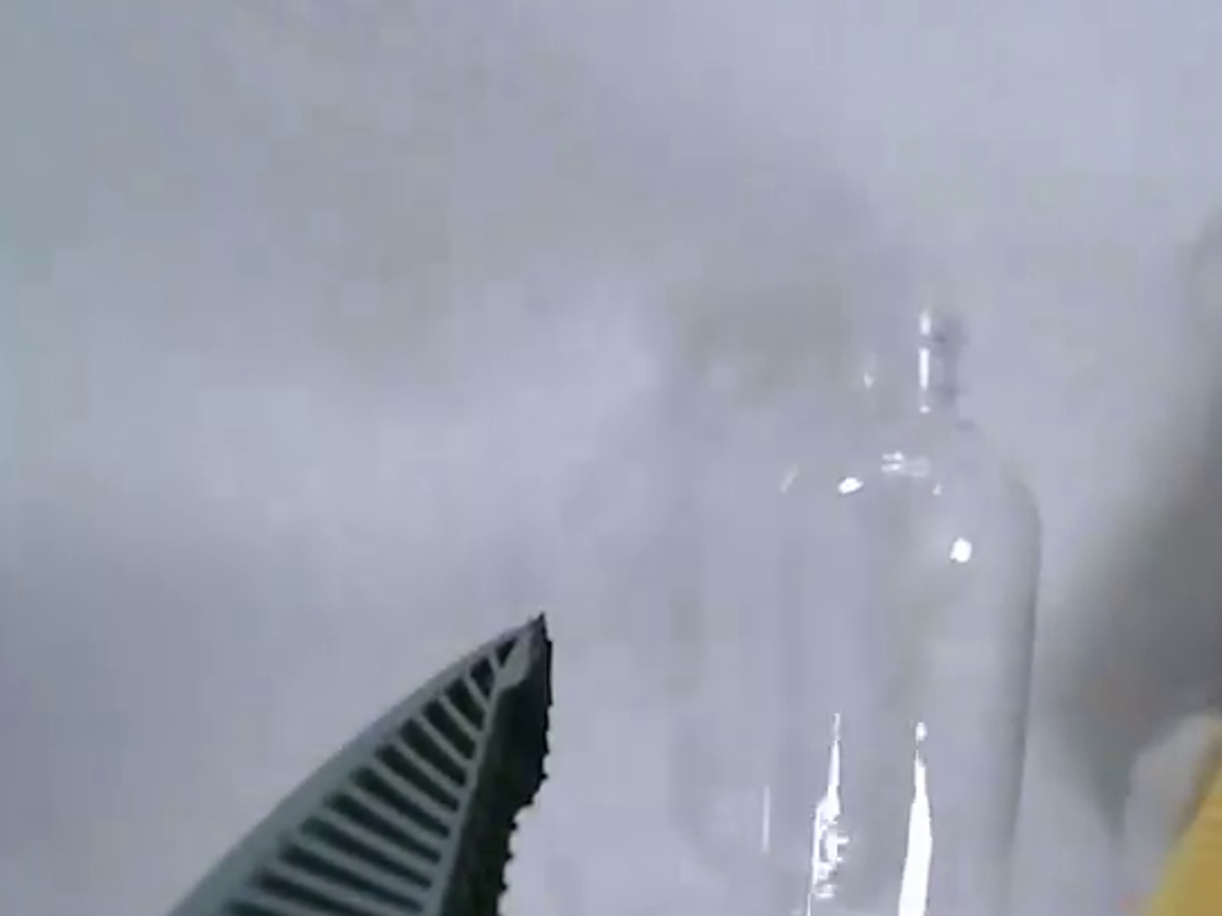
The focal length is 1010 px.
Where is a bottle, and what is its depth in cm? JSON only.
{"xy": [847, 743], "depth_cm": 17.4}
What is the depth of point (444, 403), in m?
0.157
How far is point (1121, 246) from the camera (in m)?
0.156
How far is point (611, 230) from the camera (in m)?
0.152
